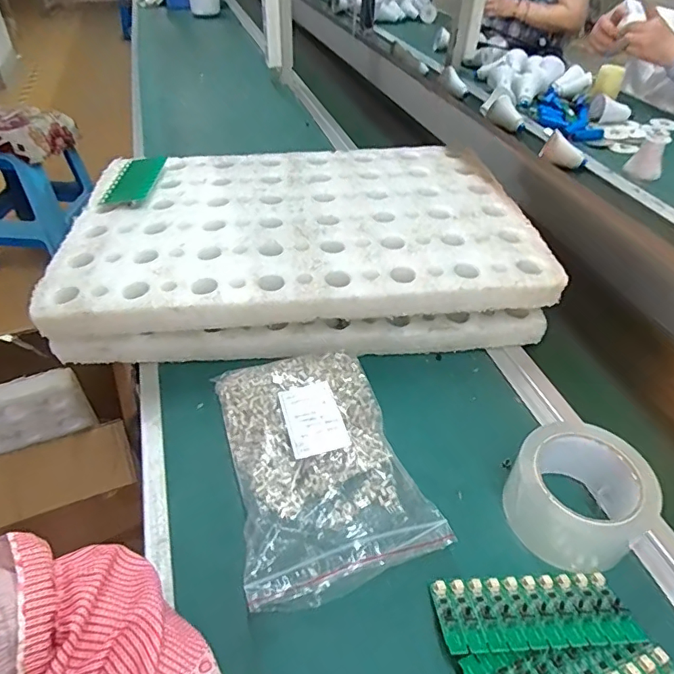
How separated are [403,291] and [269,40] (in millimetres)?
1042

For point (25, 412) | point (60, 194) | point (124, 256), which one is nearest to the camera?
point (124, 256)

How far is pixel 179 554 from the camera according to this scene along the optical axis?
39.6 cm

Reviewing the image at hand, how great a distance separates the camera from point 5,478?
84.5cm

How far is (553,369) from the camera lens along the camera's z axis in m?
0.966

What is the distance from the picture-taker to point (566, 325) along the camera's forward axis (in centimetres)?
93.4

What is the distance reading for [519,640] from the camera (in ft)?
1.118

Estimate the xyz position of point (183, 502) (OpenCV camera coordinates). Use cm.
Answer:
(-13.2, 14.3, 42.6)

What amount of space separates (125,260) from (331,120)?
1.003 metres

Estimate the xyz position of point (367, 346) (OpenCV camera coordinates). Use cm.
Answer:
(3.4, 1.0, 55.3)

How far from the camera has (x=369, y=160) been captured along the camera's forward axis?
2.434ft

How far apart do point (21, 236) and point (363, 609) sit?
2132 mm

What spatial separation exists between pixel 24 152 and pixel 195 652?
6.224ft

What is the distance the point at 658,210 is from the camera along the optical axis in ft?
2.769

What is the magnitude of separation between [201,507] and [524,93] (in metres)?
1.256

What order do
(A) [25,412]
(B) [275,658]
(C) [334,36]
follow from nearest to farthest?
(B) [275,658] → (A) [25,412] → (C) [334,36]

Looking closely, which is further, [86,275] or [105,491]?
[105,491]

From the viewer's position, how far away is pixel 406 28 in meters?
2.002

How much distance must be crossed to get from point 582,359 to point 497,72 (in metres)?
0.844

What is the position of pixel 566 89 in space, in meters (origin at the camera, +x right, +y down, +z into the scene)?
(0.584, -0.629, 1.257)

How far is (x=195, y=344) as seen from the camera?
540 mm
